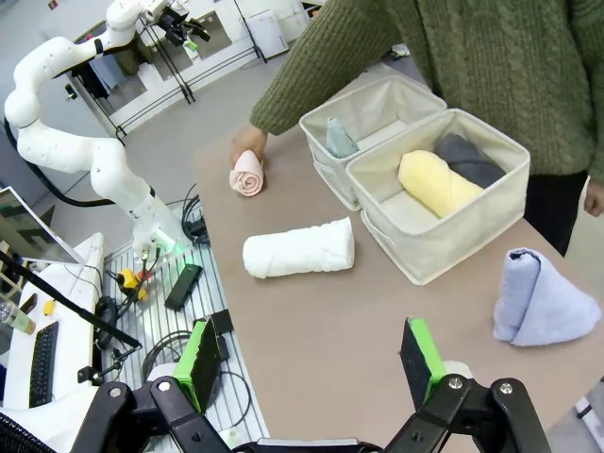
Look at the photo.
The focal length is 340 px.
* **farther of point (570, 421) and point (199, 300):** Point (199, 300).
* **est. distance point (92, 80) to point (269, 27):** 213.8 centimeters.
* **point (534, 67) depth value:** 42.8 centimeters.
